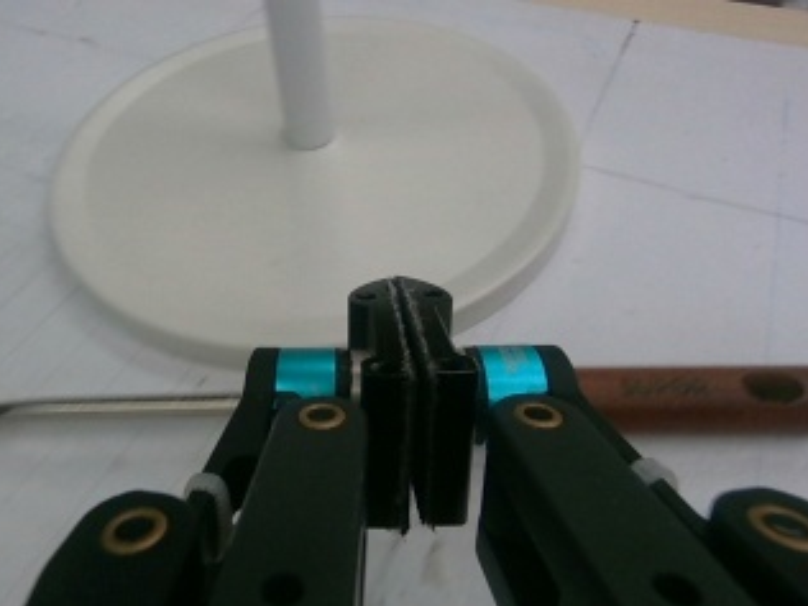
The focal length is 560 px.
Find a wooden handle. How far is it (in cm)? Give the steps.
Location: (658, 400)
Edge pixels: (717, 366), (717, 430)
Span in the image = 430 - 366 = 64 px
True span: about 1.6 cm
Depth = focal length * true span / span in the image = 560 * 1.6 / 64 = 14.0 cm
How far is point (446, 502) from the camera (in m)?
0.07
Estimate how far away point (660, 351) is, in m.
0.17
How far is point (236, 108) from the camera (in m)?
0.24
